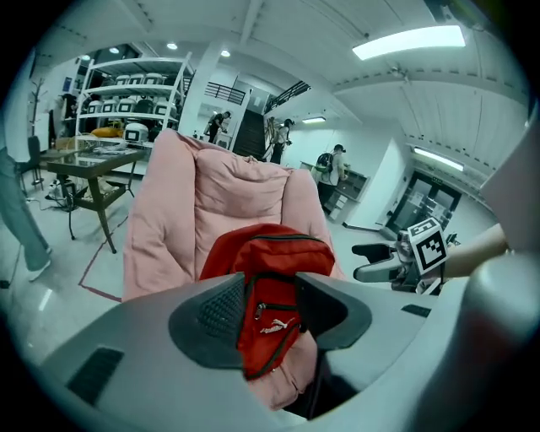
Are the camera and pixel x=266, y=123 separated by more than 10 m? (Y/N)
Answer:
N
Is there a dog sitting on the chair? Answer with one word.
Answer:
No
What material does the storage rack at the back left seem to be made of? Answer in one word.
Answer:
Metal
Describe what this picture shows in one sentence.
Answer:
A gripper is in front of a red bag resting on a padded pink chair, in a large bright room with shelves, a table and several people in the background.
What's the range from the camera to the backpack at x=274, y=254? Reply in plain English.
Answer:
From the lens, the backpack at x=274, y=254 is about 0.25 m away.
